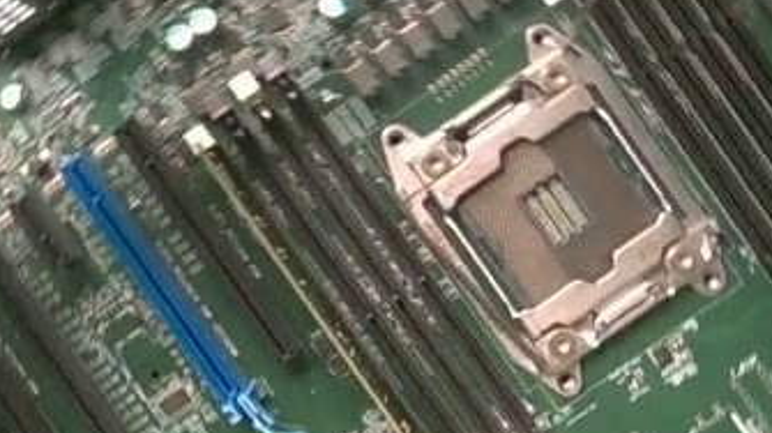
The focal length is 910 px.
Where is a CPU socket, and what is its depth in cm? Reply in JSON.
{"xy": [545, 192], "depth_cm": 28.8}
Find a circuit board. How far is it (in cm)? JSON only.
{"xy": [268, 180], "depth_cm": 28.8}
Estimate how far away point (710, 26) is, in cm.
28.8
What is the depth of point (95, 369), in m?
0.295
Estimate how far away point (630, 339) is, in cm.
29.1
